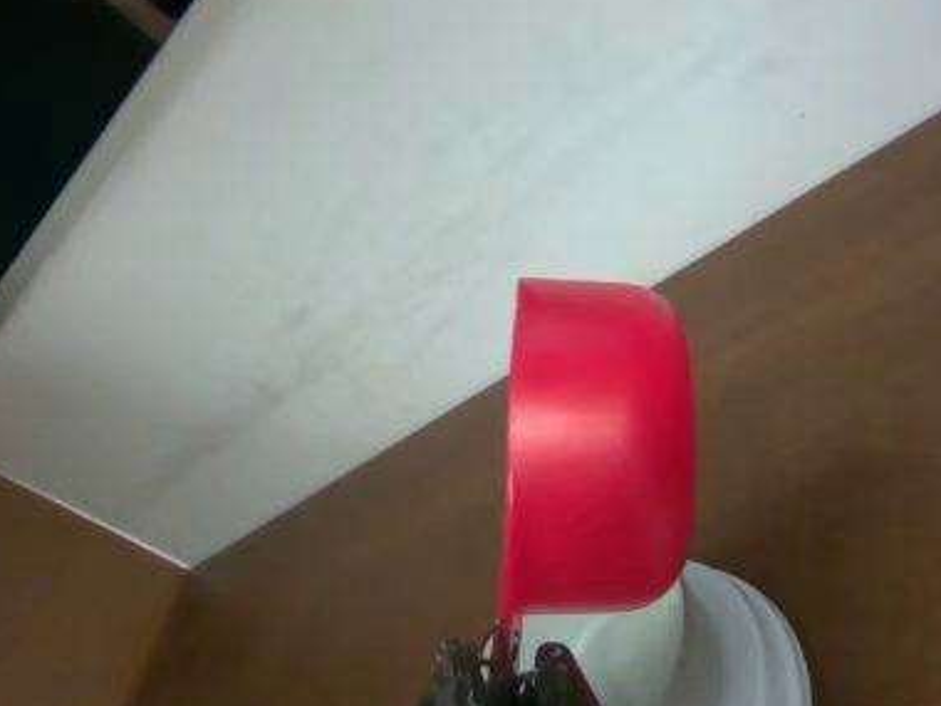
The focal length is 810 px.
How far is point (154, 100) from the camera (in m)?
0.62
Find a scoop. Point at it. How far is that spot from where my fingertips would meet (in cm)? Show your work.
Where the fingertips would meet: at (518, 683), depth ≈ 9.5 cm
Scoop: at (602, 471), depth ≈ 9.9 cm
Forward = object depth − fingertip depth = 9.9 − 9.5 = 0.4 cm
Right of the fingertips ≈ 1.0 cm
Down from the fingertips ≈ -2.4 cm
Distance = √(forward² + right² + down²) = √(0.4² + 1.0² + (-2.4)²) = 2.6 cm
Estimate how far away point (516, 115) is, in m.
0.58
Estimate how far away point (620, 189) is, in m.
0.61
